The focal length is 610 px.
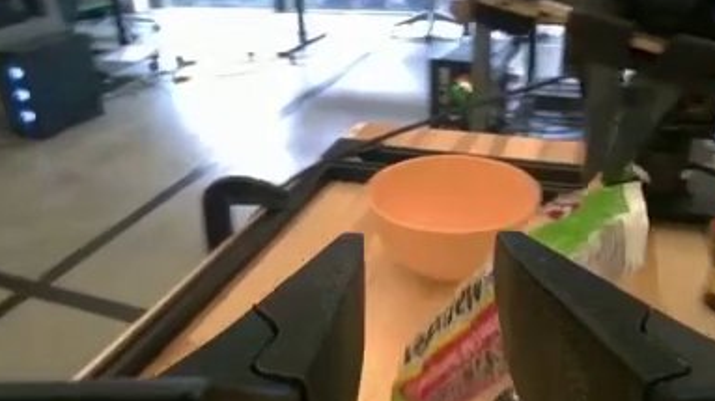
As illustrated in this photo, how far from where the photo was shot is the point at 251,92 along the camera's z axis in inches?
160.45

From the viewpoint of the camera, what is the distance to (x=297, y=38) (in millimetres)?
4905

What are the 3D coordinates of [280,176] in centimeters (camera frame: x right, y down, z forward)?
(-35.5, -11.8, 285.9)

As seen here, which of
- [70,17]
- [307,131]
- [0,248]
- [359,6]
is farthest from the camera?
[359,6]

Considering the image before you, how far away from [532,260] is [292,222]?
566mm

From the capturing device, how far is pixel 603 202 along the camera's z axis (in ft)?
0.785

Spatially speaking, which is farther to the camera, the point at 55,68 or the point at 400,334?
the point at 55,68

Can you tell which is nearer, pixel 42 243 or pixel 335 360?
pixel 335 360

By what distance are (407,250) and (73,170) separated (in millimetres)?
2955

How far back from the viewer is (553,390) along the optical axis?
8.1 cm

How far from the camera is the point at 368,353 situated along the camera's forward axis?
465 millimetres

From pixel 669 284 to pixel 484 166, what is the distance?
7.50 inches

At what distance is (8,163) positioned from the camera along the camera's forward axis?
322.1 centimetres

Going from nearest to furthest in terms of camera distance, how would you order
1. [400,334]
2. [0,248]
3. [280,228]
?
[400,334] → [280,228] → [0,248]

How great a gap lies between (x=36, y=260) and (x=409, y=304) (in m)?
2.215

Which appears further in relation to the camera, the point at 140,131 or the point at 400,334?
the point at 140,131

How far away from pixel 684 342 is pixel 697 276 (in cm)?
52.2

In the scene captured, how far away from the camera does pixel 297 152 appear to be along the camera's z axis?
3.089 m

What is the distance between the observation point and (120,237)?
244.0 cm

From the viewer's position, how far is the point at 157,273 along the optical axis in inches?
86.66

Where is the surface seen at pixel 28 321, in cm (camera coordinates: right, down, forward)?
(-104.7, 38.4, 199.9)

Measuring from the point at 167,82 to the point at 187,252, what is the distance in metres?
2.445

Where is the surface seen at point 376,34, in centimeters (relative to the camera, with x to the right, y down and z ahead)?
(16.1, -140.1, 501.1)
